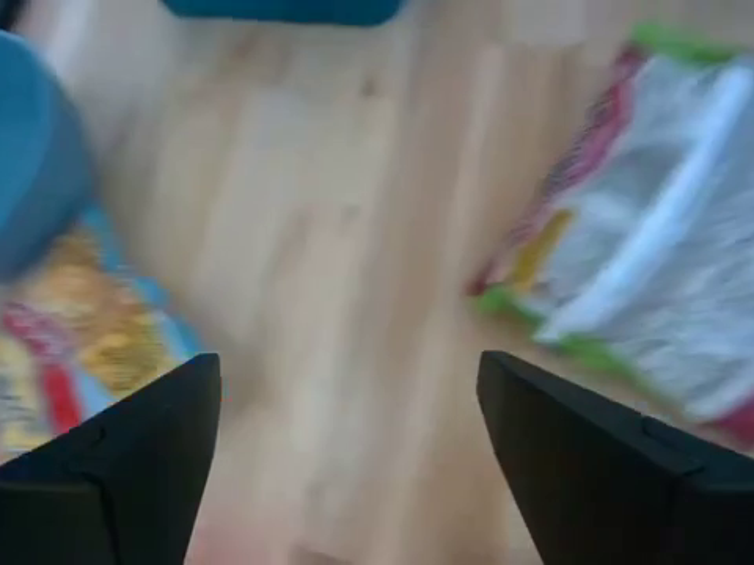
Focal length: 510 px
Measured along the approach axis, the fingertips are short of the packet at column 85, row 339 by eleven centimetres.
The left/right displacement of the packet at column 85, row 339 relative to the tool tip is eleven centimetres left.
